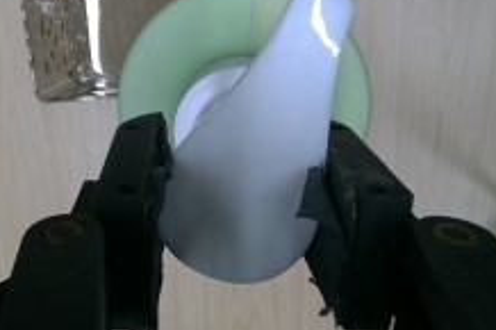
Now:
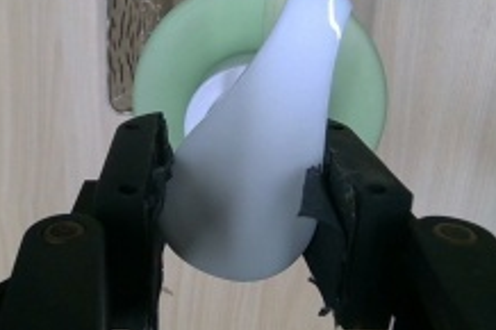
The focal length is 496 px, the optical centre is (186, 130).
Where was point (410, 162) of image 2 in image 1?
hidden
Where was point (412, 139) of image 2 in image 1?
hidden
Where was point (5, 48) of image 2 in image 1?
out of view
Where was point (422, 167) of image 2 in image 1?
hidden
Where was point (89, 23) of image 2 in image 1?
[21, 30]
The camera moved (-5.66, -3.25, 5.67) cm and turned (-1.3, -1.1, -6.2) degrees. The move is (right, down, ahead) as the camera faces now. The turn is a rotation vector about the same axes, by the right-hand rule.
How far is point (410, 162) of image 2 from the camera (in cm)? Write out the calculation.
Match in image 1: hidden, so can't triangulate
Estimated depth ~ 39.8 cm
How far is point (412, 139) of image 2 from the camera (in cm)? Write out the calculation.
Match in image 1: hidden, so can't triangulate
Estimated depth ~ 39.3 cm
